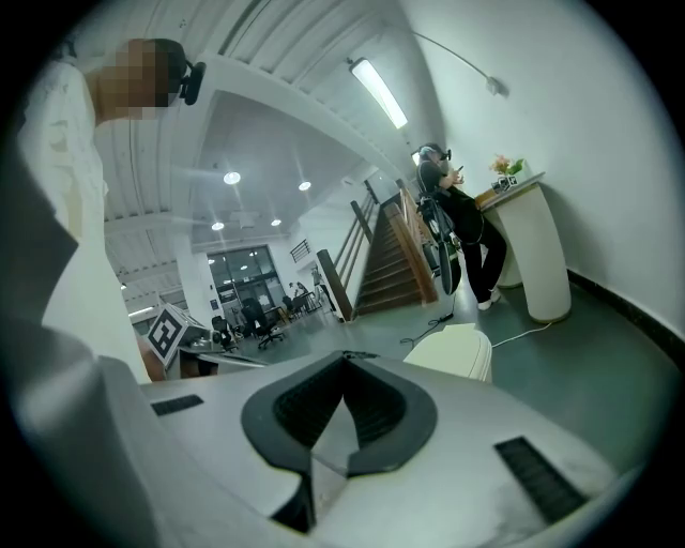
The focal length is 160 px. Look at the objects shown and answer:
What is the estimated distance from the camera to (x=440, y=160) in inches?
40.18

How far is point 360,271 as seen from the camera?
3.382m

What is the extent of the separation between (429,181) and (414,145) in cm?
268.7

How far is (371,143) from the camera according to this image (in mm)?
2221

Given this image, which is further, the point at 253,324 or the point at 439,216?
the point at 253,324

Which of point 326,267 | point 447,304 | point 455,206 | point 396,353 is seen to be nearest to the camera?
point 455,206

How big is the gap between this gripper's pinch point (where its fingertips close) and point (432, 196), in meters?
1.328

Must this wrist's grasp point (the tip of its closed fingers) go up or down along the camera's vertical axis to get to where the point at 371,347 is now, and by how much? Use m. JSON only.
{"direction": "down", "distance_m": 0.690}

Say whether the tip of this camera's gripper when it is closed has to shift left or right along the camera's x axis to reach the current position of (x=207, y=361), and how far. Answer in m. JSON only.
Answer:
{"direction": "left", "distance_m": 0.164}

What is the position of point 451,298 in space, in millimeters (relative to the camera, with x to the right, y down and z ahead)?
(1238, 303, 1610)

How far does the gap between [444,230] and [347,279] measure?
207.6cm

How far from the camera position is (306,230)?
2.926 metres

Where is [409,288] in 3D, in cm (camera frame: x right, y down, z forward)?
(98.6, 25.0, 224.2)

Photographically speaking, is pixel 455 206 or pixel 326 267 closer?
pixel 455 206

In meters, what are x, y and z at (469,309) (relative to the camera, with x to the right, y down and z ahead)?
(1.124, 0.340, 1.185)

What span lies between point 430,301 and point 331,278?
1.577 m

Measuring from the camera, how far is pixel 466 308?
1.233 meters

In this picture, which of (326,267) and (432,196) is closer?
(432,196)

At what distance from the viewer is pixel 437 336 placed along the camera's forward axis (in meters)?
0.454

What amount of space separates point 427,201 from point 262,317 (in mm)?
3569

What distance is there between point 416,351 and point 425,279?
1586mm

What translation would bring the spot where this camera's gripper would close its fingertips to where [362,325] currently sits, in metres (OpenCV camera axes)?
(0.298, 0.723, 2.104)

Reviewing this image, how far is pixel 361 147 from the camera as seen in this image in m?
2.106

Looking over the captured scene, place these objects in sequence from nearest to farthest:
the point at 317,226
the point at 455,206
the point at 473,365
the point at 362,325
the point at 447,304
the point at 473,365 < the point at 455,206 < the point at 447,304 < the point at 362,325 < the point at 317,226

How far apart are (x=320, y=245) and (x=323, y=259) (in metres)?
0.400

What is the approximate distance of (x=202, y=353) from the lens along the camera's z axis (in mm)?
168

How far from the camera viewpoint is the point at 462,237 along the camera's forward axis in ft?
3.256
